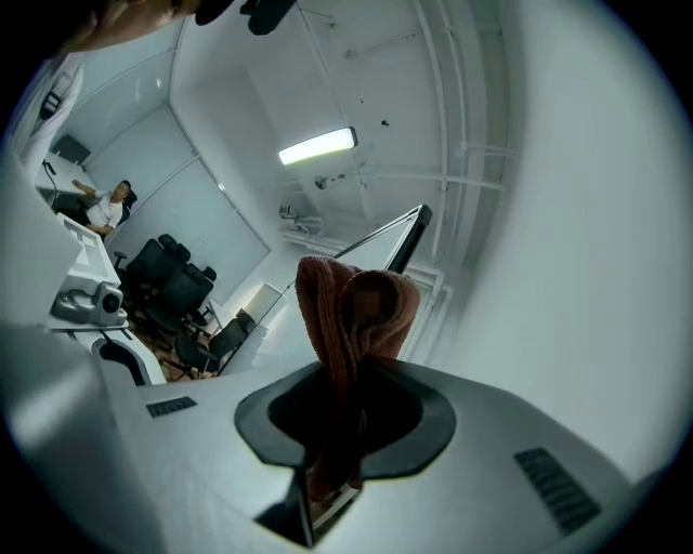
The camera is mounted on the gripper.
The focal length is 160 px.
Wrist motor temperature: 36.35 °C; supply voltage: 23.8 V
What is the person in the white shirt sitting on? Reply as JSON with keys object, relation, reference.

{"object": "person in white shirt", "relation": "on", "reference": "chair"}

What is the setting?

an indoor office-like room

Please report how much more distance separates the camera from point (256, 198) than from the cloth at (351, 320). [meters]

2.97 m

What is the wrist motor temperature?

36.35 °C

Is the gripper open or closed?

The gripper is closed on the item it holds.

